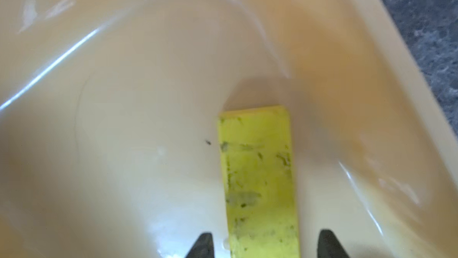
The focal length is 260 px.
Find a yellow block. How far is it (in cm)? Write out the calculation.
Location: (252, 131)
Opposite edges: (227, 222), (297, 216)
Span in pixels = sqrt((297 - 227)**2 + (222 - 216)**2) = 70 px
Actual span ~ 2.9 cm
Distance from the camera = focal length * actual span / span in pixels = 260 * 2.9 / 70 = 10.8 cm
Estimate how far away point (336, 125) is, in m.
0.116
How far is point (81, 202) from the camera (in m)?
0.116
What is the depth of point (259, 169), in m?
0.106
